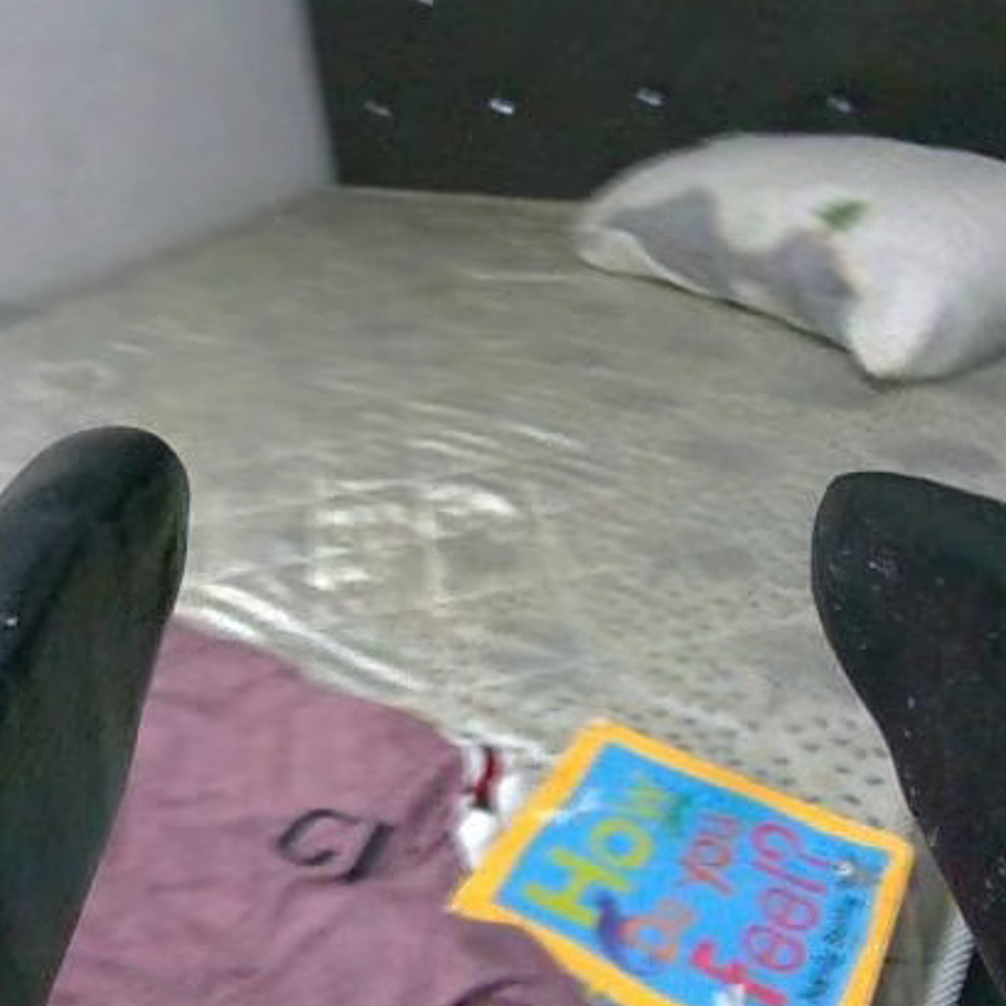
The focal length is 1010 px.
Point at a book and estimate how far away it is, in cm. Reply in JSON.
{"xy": [707, 886], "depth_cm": 48.3}
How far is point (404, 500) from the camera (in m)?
0.867
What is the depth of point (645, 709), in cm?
61.3
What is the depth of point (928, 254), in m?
0.944
